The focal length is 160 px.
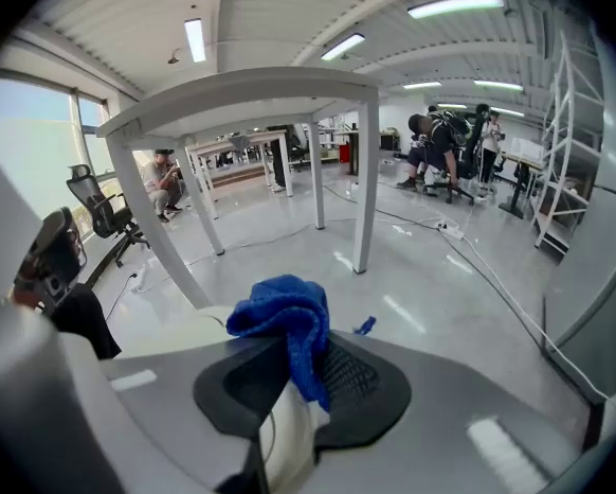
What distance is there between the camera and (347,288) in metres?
0.690

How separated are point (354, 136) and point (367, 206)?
8.395ft

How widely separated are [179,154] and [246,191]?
188.4 cm

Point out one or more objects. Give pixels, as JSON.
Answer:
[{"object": "pale bin lid", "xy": [166, 339]}, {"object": "cloth", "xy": [283, 318]}]

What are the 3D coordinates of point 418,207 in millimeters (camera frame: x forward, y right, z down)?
(1335, 1053, -383)

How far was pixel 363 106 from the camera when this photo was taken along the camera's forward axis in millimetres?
382

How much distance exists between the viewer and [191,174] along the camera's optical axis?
70.6 centimetres

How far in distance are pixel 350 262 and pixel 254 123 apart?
2.911 ft

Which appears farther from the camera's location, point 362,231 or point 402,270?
point 402,270

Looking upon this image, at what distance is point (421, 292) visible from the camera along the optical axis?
61.5 cm

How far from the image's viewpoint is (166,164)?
167.6 cm

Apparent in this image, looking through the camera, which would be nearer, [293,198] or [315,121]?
[315,121]

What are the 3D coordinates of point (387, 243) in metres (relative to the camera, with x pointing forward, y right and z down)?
(0.931, 0.493, -0.025)

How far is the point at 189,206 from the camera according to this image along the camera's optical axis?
89.01 inches

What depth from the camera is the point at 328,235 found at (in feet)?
3.480

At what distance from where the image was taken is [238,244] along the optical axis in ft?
3.569

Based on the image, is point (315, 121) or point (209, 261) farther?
point (209, 261)

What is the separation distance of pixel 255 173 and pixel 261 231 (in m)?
3.091
